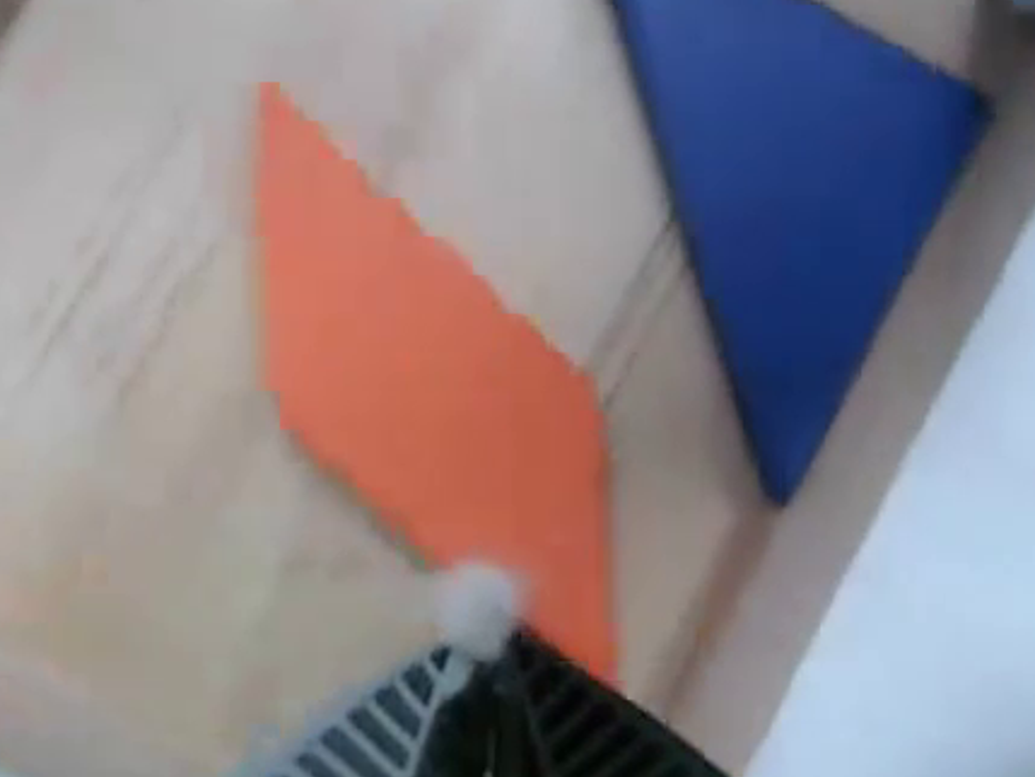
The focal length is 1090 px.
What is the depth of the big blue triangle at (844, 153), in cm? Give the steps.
Real size ≈ 3.5 cm
Edges: (673, 206), (989, 109)
Apparent size = √((989 − 673)² + (206 − 109)²) = 331 px
Distance from the camera = focal length × real size ÷ apparent size = 1090 × 3.5 ÷ 331 = 11.5 cm
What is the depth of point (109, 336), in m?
0.125
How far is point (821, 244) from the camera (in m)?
0.119
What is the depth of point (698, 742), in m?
0.127
